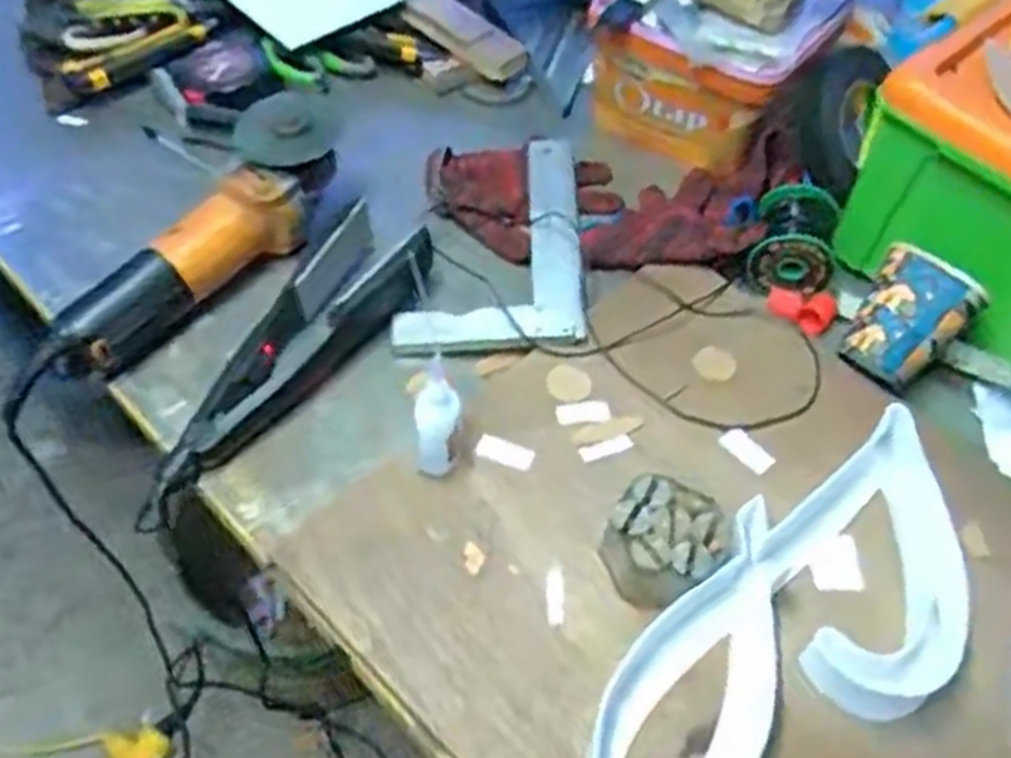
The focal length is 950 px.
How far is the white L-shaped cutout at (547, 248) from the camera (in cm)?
80.1
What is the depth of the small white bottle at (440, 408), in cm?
64.2
